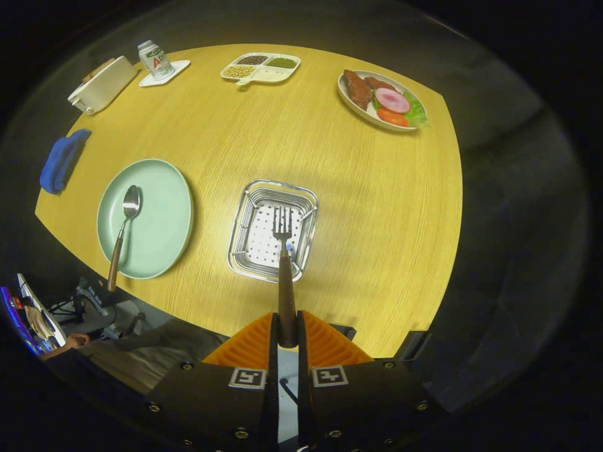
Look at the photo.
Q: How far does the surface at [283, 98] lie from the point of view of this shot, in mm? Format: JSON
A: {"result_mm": 318}
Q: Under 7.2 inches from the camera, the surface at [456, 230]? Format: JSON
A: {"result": false}
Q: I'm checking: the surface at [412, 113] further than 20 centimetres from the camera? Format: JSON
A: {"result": true}
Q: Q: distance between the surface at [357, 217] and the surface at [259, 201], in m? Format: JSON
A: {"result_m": 0.146}
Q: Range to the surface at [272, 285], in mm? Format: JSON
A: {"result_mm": 278}
